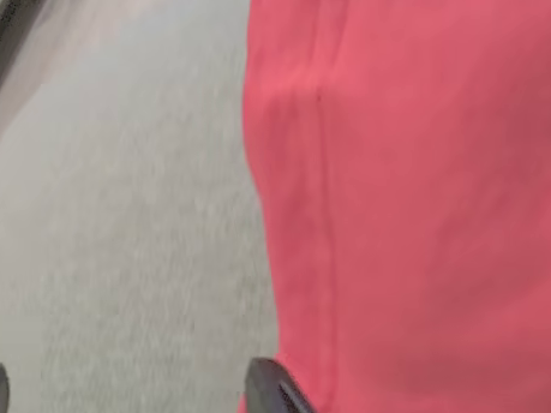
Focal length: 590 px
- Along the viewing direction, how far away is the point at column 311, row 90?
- 122mm, roughly.
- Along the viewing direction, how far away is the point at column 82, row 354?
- 222mm, roughly.
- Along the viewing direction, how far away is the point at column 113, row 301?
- 229mm, roughly.
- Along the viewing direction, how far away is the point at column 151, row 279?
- 220mm, roughly.
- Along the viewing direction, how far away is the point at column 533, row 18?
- 107mm, roughly.
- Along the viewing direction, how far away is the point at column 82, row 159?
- 332mm, roughly.
